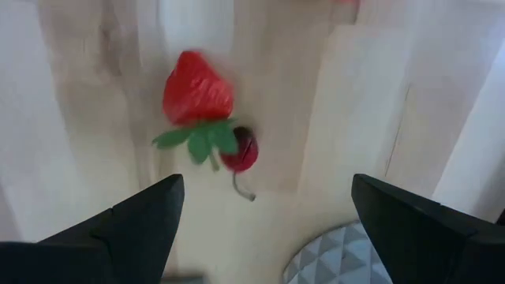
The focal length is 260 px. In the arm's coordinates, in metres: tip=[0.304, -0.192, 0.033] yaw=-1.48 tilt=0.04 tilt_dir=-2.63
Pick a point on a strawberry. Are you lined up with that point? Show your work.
Strawberry: pixel (198, 93)
Where the gripper would land: (268, 146)
Gap right in the image ≈ -0.033 m
Gap up in the image ≈ 0.035 m
Image right, in the arm's axes = (cos(yaw), sin(yaw)) = (cos(-1.48), sin(-1.48)) = (0.091, -0.996)
Image up, in the arm's axes = (-sin(yaw), cos(yaw)) = (0.996, 0.091)
Move = gap right · image right + gap up · image up = -0.033 · (0.091, -0.996) + 0.035 · (0.996, 0.091) = (0.032, 0.036) m
Goal = tip + move = (0.304, -0.192) + (0.032, 0.036) = (0.336, -0.156) m
Length of the move = √(0.032² + 0.036²) = 0.048 m
Lined up (within 0.02 m)? 0.048 ≥ 0.02, so no
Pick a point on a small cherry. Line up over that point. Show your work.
Small cherry: pixel (239, 153)
Where the gripper would land: (268, 146)
Gap right in the image ≈ -0.016 m
Gap up in the image ≈ 0.000 m
Image right, in the arm's axes = (cos(yaw), sin(yaw)) = (cos(-1.48), sin(-1.48)) = (0.091, -0.996)
Image up, in the arm's axes = (-sin(yaw), cos(yaw)) = (0.996, 0.091)
Move = gap right · image right + gap up · image up = -0.016 · (0.091, -0.996) + 0.000 · (0.996, 0.091) = (-0.001, 0.016) m
Goal = tip + move = (0.304, -0.192) + (-0.001, 0.016) = (0.303, -0.176) m
Length of the move = √((-0.001)² + 0.016²) = 0.016 m
Lined up already (within 0.02 m)? 0.016 < 0.02, so yes
